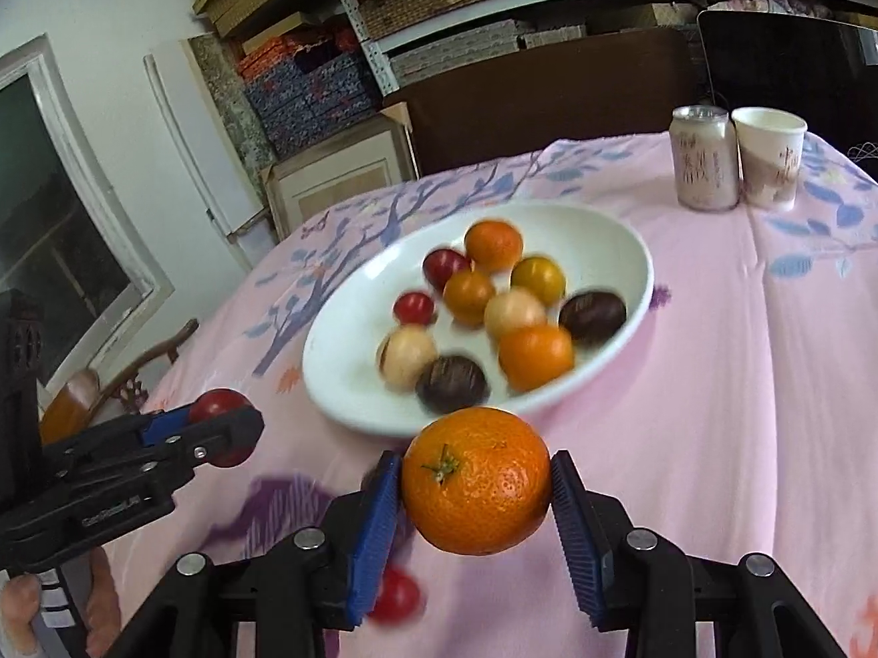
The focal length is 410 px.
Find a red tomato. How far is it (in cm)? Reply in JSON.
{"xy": [413, 307], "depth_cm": 30.1}
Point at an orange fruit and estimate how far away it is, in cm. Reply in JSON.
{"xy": [476, 469], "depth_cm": 10.2}
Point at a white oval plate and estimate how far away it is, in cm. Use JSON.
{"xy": [595, 250], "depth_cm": 30.0}
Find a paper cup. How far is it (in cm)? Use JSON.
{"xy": [770, 135], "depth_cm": 23.7}
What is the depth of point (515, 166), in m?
0.512
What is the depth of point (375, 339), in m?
0.322
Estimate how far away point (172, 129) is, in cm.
96.8
